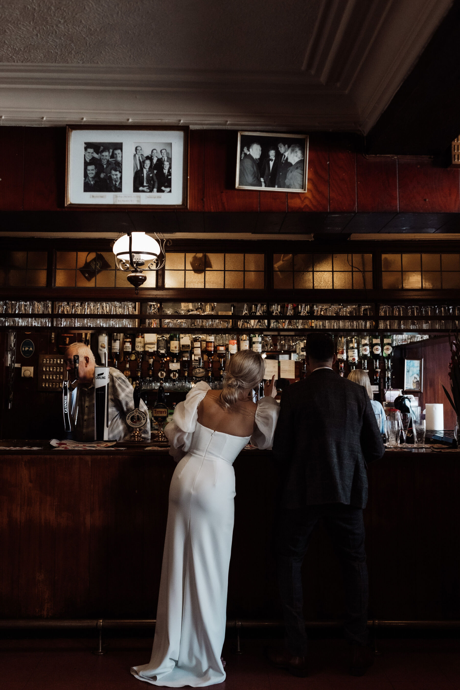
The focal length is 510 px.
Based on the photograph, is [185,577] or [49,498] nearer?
[185,577]

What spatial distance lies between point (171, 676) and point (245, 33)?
123 inches

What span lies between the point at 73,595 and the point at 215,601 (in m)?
0.99

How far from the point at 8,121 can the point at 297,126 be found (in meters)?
1.74

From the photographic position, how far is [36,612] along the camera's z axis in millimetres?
2941

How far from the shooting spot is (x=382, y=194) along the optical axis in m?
3.11

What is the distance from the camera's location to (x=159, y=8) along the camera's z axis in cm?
235

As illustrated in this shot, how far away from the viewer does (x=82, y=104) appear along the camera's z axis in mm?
3010

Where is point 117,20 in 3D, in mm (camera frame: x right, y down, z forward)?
(-536, -1542, 2436)

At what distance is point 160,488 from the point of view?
300 centimetres

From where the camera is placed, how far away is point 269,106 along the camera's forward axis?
2.99 meters

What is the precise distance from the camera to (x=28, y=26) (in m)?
2.48

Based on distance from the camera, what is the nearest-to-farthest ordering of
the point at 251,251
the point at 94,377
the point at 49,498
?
the point at 49,498 → the point at 94,377 → the point at 251,251

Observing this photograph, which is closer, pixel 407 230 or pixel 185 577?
pixel 185 577

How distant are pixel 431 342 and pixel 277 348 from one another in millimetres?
2016

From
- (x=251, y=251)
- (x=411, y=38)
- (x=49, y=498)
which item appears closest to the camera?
(x=411, y=38)

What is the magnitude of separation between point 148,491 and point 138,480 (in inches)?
3.5

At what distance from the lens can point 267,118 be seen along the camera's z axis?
3.03m

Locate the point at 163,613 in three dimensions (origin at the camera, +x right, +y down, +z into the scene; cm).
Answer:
(-32, 130, 248)

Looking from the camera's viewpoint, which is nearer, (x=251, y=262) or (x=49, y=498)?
(x=49, y=498)

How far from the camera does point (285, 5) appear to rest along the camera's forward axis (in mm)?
2336

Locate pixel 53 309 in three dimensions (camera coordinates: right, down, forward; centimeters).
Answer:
(-197, -39, 571)

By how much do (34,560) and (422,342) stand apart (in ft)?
16.6
